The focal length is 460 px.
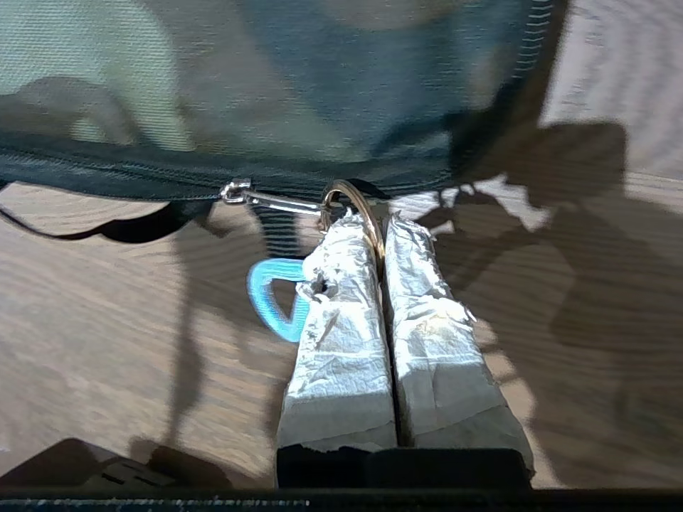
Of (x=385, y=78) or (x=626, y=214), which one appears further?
(x=626, y=214)

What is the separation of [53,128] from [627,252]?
0.295 metres

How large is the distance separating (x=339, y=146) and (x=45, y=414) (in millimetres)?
486

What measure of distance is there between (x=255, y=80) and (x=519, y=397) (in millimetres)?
279

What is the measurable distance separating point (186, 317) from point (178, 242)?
6.3 centimetres

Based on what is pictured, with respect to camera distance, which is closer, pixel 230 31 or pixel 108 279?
pixel 230 31

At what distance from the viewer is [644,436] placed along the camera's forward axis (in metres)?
0.297

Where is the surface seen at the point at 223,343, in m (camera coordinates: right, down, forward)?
(-0.097, 0.071, 0.369)

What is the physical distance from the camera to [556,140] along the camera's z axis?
26.6cm

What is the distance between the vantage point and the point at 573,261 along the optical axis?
0.281 m

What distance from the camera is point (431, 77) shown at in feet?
0.380

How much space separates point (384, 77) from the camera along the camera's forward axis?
0.118m

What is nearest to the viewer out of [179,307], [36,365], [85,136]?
[85,136]

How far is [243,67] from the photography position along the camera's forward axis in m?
0.127

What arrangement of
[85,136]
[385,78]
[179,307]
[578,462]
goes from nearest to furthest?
1. [385,78]
2. [85,136]
3. [578,462]
4. [179,307]

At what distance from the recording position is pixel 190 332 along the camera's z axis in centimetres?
37.5

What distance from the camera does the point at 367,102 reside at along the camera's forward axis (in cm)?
12.2

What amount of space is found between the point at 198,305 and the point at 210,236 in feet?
0.196

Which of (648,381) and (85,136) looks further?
(648,381)

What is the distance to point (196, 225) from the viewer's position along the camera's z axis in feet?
1.142

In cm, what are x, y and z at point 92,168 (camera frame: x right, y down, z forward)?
(-8.9, -3.1, 16.2)

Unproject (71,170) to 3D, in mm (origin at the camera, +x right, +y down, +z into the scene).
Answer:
(-99, -31, 165)

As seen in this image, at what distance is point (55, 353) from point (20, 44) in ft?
1.224
